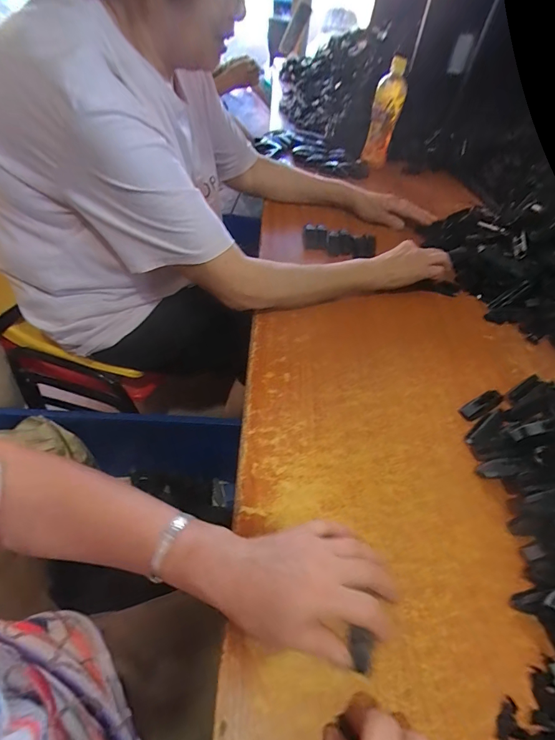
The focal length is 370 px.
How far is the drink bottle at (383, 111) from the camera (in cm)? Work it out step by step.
Opposite edges: (402, 55), (368, 165)
Physical size ≈ 27.4 cm
Apparent size = √((402 - 368)² + (165 - 55)²) = 115 px
Distance = focal length · physical size / apparent size = 370 · 27.4 / 115 = 88.2 cm
